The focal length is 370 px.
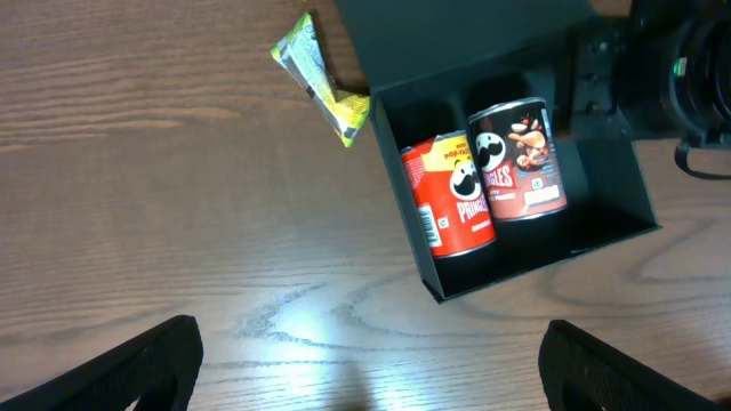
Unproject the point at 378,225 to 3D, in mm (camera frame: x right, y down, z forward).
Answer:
(11, 20, 382)

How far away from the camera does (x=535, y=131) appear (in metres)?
0.302

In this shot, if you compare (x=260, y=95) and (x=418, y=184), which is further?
(x=260, y=95)

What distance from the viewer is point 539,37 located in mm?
306

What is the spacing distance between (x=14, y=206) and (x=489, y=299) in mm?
495

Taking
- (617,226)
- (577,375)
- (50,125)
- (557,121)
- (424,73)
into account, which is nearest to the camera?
(577,375)

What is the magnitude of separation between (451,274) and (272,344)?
0.196 metres

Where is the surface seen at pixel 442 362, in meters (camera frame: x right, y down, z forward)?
(0.077, 0.163, 0.386)

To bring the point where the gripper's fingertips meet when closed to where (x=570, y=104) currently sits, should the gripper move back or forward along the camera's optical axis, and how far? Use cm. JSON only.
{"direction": "forward", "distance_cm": 11.2}

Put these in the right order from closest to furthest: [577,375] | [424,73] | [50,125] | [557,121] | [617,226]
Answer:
[577,375], [557,121], [424,73], [617,226], [50,125]

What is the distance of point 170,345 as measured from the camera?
8.2cm

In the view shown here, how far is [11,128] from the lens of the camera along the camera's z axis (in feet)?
1.218

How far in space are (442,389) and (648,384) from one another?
365 mm

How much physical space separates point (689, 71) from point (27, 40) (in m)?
0.537

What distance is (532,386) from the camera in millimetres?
389

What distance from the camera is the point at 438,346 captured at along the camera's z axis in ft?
1.266

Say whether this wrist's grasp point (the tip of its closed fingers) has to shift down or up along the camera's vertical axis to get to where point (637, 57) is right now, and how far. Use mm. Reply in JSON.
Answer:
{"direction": "up", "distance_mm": 110}

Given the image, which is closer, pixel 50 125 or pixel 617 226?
pixel 617 226

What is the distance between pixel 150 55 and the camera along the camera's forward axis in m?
0.374

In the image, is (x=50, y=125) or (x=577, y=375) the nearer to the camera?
(x=577, y=375)

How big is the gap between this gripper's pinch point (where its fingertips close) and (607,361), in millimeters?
53

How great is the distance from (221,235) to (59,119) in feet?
0.659

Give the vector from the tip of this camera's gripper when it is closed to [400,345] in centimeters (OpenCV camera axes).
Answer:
(3.4, 11.1, 29.0)

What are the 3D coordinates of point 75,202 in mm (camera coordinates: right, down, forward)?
(-298, -3, 374)

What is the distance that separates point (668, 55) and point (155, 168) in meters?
0.411

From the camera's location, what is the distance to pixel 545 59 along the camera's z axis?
354 mm

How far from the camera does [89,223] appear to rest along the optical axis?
375mm
